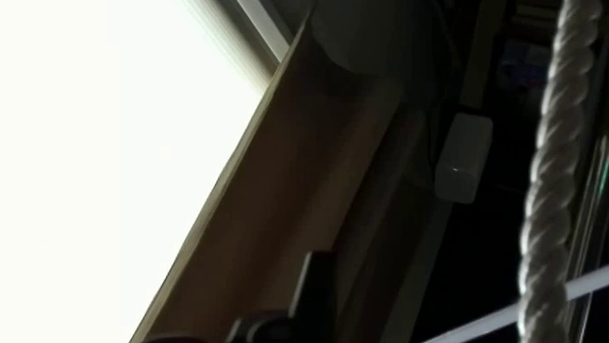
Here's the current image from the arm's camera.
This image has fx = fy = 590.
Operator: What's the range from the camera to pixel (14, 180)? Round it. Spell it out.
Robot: Seventy-nine centimetres
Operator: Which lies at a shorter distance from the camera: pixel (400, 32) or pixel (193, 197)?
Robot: Pixel (193, 197)
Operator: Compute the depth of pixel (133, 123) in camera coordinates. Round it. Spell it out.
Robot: Ninety-three centimetres
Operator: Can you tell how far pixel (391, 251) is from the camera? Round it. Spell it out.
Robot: One hundred thirty-two centimetres
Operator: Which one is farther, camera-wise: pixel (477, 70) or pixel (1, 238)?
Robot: Pixel (477, 70)
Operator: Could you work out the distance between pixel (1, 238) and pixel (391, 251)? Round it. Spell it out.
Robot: Seventy-nine centimetres
